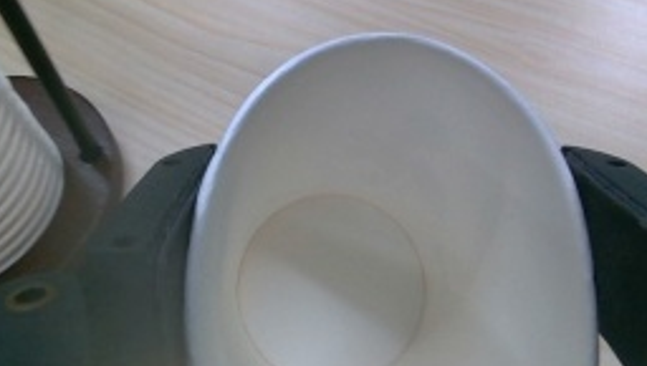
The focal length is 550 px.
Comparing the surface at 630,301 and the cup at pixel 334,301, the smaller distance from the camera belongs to the surface at 630,301.
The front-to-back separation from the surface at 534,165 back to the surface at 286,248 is 45 mm.
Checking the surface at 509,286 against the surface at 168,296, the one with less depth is the surface at 168,296.
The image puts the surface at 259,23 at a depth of 256 mm.
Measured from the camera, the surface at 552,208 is 88 mm away.
